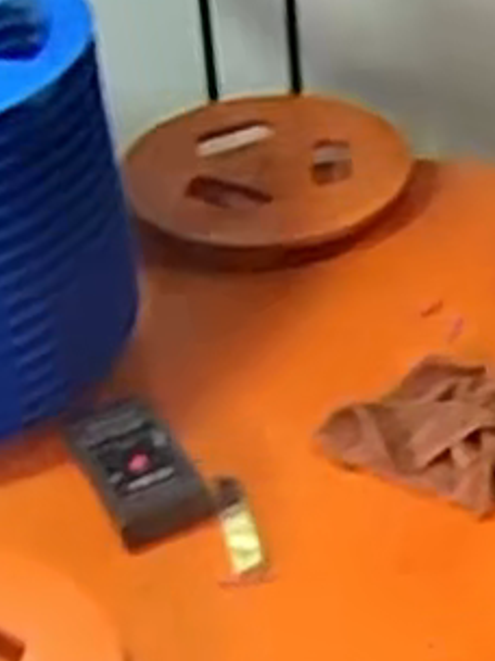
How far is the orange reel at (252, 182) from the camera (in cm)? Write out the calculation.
Edges: (123, 168), (413, 168)
Real size: about 28.0 cm
Apparent size = 413 - 123 = 290 px
Focal length: about 1530 px
Depth = focal length * real size / apparent size = 1530 * 28.0 / 290 = 147.7 cm
